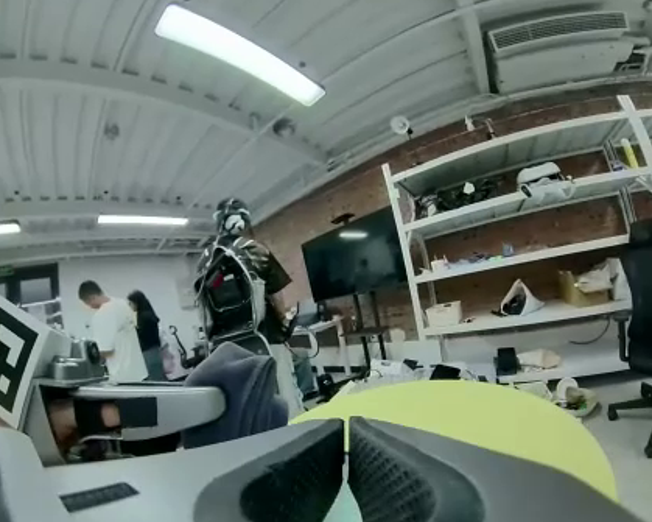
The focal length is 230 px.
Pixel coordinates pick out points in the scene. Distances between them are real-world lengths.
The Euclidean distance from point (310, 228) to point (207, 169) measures 1.61m.
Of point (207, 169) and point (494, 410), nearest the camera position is point (494, 410).
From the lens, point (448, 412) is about 0.38m away.
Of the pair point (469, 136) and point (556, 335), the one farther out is point (469, 136).
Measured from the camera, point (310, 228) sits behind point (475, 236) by 1.32m.
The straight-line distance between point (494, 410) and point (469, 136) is 2.74m.
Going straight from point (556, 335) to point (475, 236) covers 1.26m.
